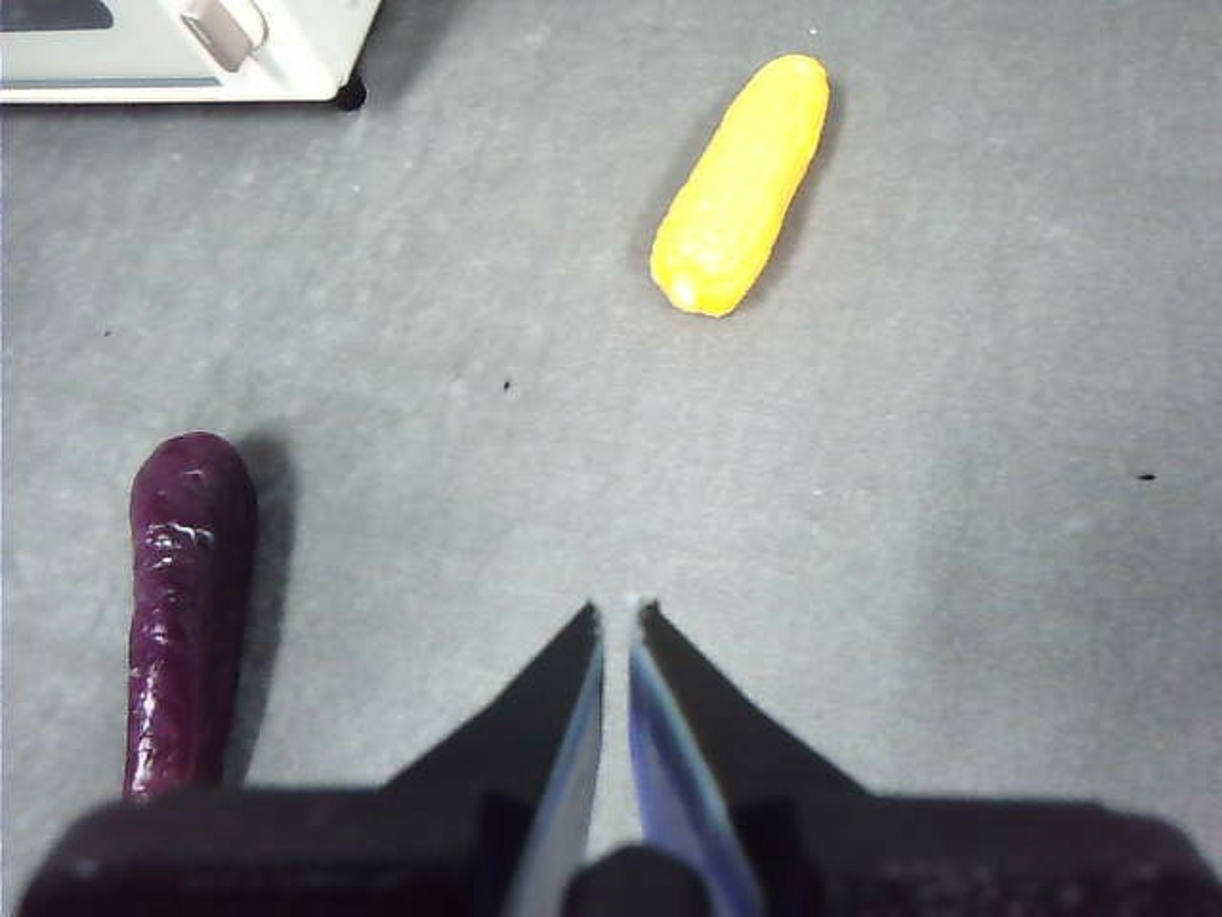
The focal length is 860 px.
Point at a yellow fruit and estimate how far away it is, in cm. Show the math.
Pixel: (745, 182)
Opposite edges: (699, 158), (789, 207)
Size in pixels = sqrt((789 - 699)**2 + (207 - 158)**2) = 102 px
Real size ~ 4.2 cm
Distance = focal length * real size / size in pixels = 860 * 4.2 / 102 = 35.4 cm
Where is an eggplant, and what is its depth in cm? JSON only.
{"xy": [188, 602], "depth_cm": 31.4}
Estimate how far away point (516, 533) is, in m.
0.341
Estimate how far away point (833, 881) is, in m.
0.052
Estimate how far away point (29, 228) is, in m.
0.468
